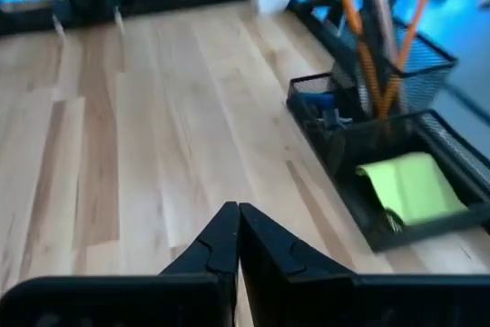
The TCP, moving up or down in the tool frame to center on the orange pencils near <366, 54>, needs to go 57 mm up.
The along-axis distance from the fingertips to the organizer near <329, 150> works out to 187 mm.
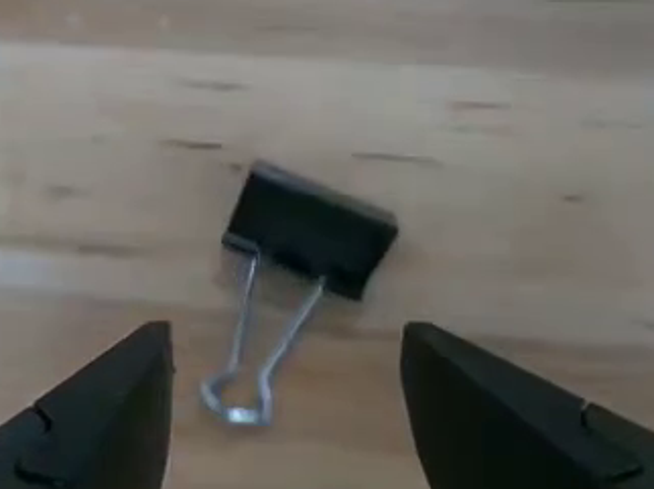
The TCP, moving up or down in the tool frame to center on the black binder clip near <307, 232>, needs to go 6 mm up.
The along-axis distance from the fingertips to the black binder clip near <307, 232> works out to 38 mm.
